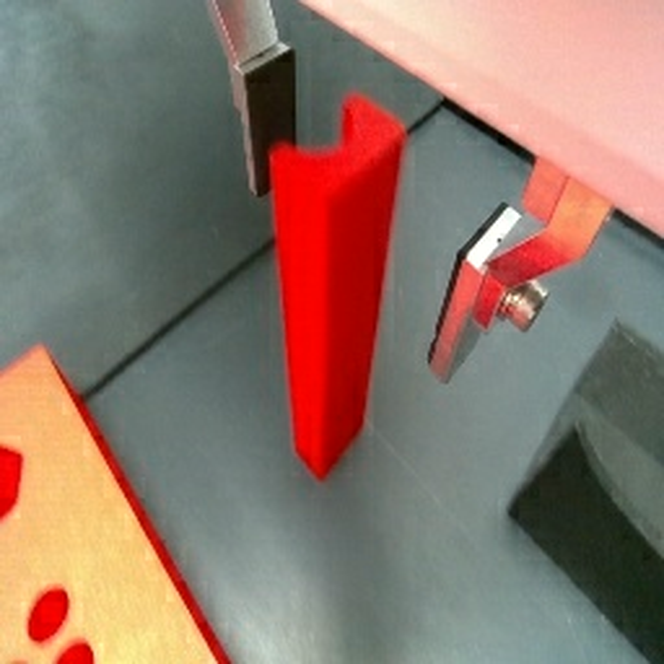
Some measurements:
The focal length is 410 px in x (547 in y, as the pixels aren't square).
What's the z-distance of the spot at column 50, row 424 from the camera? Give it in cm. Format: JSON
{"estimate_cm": 19.0}
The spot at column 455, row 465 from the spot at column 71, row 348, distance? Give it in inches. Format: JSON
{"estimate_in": 9.2}
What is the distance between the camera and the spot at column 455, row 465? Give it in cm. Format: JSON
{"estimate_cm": 23.5}
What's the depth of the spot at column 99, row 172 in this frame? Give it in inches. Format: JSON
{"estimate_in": 9.7}
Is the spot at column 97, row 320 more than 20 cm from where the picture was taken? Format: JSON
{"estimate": true}
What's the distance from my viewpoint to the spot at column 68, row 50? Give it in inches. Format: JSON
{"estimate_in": 9.3}
